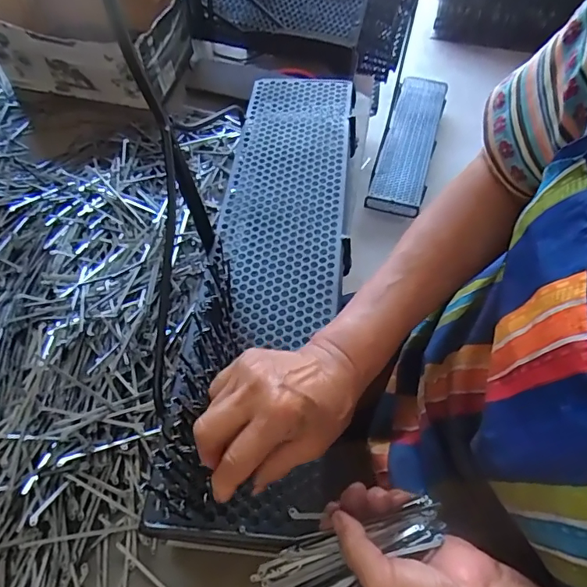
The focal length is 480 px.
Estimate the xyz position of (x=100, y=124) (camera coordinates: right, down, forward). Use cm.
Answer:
(-31.0, -27.1, 76.8)

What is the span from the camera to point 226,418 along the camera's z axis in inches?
12.33

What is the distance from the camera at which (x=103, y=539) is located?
0.433 m

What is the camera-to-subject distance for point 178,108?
0.766m

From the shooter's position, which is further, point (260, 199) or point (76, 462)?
point (260, 199)

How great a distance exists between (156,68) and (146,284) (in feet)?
1.241

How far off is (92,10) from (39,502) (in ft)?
2.804

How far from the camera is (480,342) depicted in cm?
35.7

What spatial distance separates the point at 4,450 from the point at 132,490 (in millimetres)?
131

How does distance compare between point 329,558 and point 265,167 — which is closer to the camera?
point 329,558

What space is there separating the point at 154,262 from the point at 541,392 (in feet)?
1.449

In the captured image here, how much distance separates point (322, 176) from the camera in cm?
57.9

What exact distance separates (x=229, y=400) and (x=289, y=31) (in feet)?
2.422

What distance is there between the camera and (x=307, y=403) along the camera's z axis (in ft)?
1.015

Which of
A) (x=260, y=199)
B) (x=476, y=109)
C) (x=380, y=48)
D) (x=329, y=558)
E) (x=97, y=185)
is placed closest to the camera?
(x=329, y=558)

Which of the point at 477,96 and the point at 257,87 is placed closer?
the point at 257,87

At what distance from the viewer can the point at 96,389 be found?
0.478m

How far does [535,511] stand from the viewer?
26.1cm

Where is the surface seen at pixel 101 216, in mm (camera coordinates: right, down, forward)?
(-247, -99, 617)

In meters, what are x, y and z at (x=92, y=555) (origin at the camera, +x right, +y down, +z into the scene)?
(-0.180, 0.234, 0.428)

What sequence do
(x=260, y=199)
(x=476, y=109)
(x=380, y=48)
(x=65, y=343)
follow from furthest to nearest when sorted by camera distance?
(x=476, y=109), (x=380, y=48), (x=260, y=199), (x=65, y=343)

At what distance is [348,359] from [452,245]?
123 mm

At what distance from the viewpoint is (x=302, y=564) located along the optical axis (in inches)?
13.14
